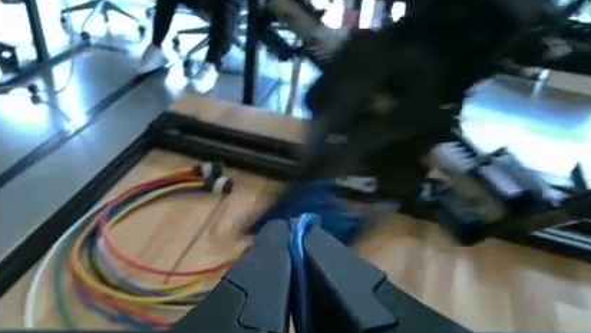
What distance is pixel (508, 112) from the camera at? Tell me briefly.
Pixel (508, 112) lies at roughly 9.0 feet from the camera.
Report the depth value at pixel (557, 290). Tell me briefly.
Pixel (557, 290) sits 1.8 feet from the camera.
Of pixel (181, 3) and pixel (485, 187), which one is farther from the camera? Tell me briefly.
Measured from the camera, the farther of pixel (485, 187) and pixel (181, 3) is pixel (181, 3).
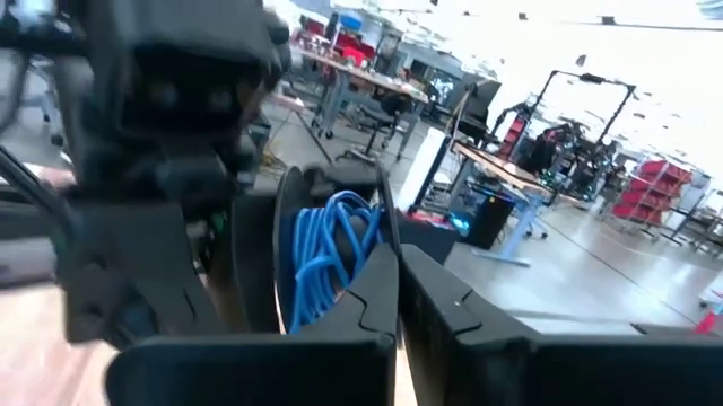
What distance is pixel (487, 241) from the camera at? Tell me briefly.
Pixel (487, 241) lies at roughly 10.9 feet from the camera.
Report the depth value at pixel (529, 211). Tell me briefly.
Pixel (529, 211) sits 10.3 feet from the camera.
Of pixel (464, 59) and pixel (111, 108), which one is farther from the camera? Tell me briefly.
Measured from the camera, the farther of pixel (111, 108) and pixel (464, 59) is pixel (464, 59).
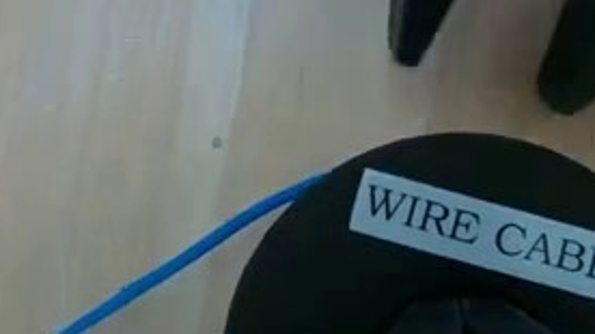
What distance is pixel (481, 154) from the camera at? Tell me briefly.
Pixel (481, 154) lies at roughly 0.3 feet from the camera.
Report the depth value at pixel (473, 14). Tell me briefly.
Pixel (473, 14) sits 0.4 feet from the camera.
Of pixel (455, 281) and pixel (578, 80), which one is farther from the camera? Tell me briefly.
Measured from the camera, the farther of pixel (578, 80) and pixel (455, 281) is pixel (578, 80).
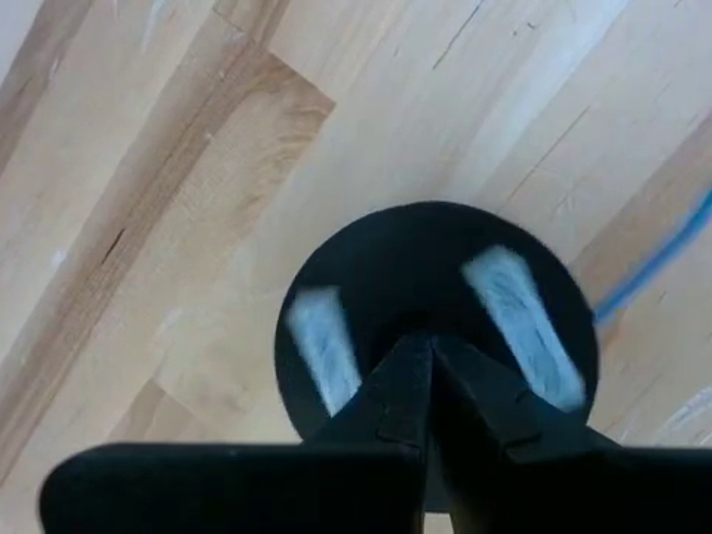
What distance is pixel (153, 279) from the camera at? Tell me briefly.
Pixel (153, 279) lies at roughly 0.5 feet from the camera.
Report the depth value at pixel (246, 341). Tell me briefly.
Pixel (246, 341) sits 0.4 feet from the camera.
